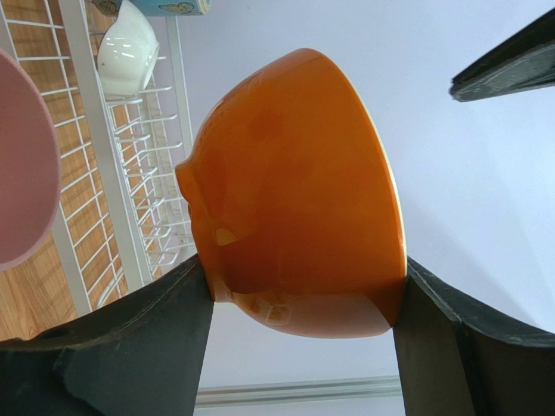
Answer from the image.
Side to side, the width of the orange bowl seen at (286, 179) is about 6.3 centimeters.
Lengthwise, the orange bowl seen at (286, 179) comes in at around 9.0 centimeters.
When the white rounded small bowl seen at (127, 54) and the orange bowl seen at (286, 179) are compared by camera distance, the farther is the white rounded small bowl.
